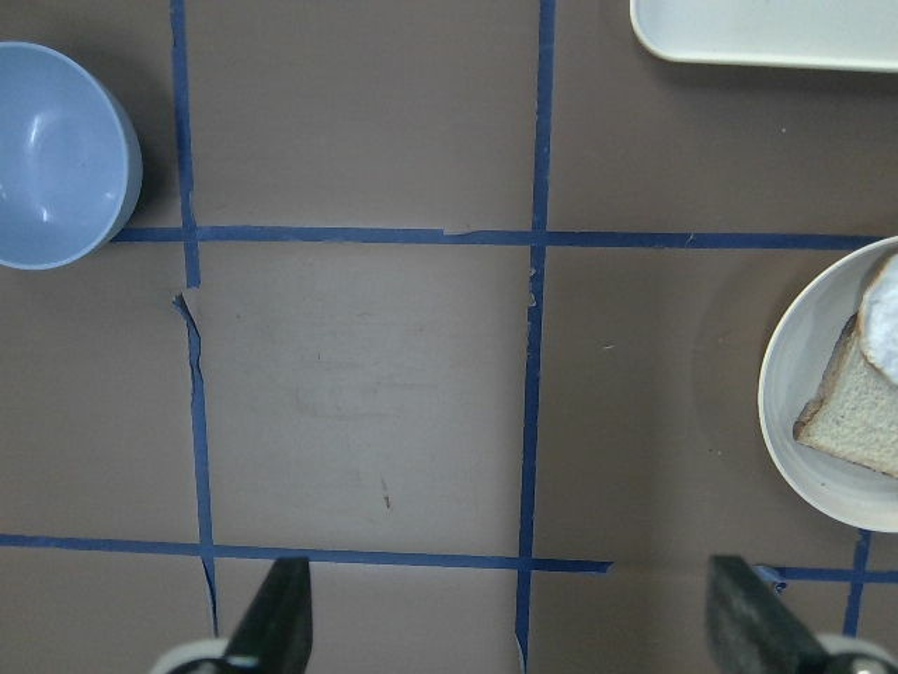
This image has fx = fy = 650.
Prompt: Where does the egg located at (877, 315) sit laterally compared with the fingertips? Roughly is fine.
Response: That's 10 in to the right.

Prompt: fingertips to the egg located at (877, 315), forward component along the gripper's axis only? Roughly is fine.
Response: I'd say 10 in.

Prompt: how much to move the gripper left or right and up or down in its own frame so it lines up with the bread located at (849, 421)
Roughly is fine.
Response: Move 10 in to the right and 1 in down.

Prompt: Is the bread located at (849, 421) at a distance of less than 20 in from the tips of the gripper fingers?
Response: Yes.

